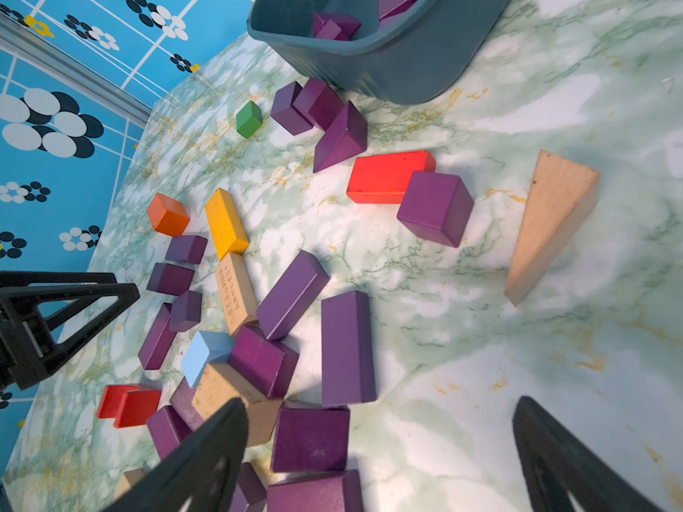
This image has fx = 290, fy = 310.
Prompt: In a coordinate system for this image where y increases upward, would the purple brick seen at x=303, y=280 get a lower y value than the red block seen at x=380, y=176?
Response: yes

Prompt: Coming at the tan block seen at x=224, y=385 from the same side as the red block seen at x=380, y=176: is that the left or right in the camera image?
Response: right

Prompt: To line the tan block seen at x=224, y=385 up horizontally with the red block seen at x=380, y=176 in the image, which way should it not slide, left or right?
Response: left

Prompt: If a horizontal line sweeps up the photo from its bottom edge, which would it touch first, the tan block seen at x=224, y=385 or the red block seen at x=380, y=176?
Response: the tan block

